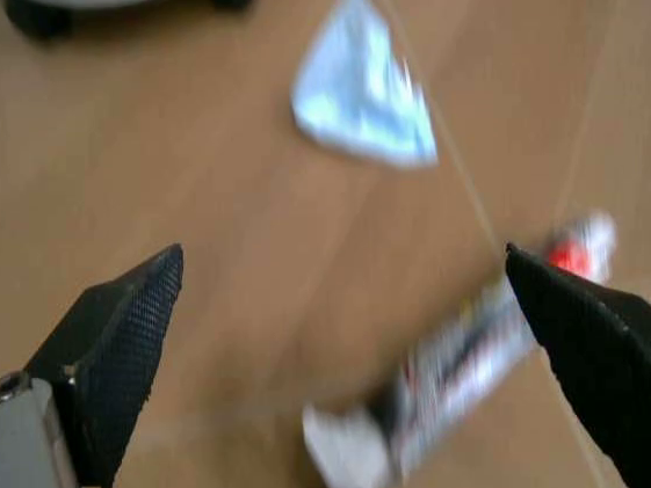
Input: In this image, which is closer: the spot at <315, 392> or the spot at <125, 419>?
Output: The spot at <125, 419>
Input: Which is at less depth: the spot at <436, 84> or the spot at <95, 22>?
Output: The spot at <436, 84>
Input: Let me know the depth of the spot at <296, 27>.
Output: 16 inches
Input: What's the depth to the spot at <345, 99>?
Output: 13 inches
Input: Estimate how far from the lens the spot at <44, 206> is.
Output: 13 inches
